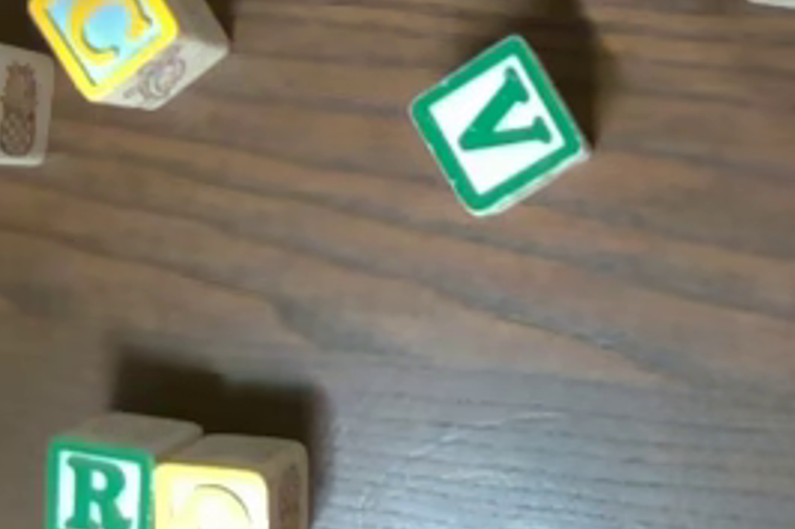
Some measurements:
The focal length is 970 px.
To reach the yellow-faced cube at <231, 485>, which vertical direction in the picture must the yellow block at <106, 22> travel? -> Down
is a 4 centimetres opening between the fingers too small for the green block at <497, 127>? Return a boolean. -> False
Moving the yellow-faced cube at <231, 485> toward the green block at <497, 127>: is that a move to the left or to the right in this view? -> Right
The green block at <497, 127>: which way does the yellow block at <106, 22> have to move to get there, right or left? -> Right
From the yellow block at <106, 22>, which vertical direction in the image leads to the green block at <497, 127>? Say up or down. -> Down
